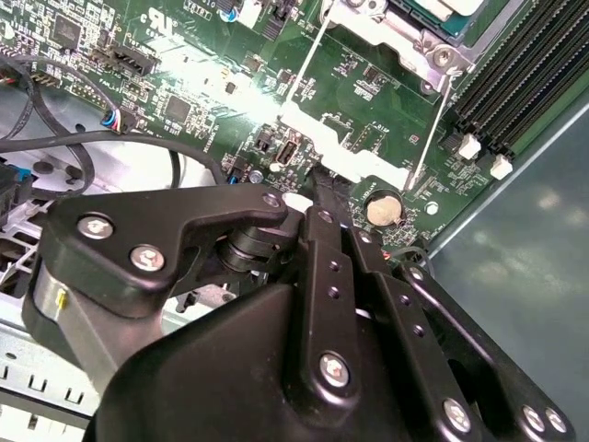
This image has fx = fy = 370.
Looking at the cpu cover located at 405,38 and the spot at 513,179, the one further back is the spot at 513,179.
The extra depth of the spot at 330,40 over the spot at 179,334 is 100 millimetres.
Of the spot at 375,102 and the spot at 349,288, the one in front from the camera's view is the spot at 349,288.
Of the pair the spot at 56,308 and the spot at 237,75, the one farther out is the spot at 237,75.
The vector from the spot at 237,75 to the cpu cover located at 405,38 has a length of 77 millimetres.
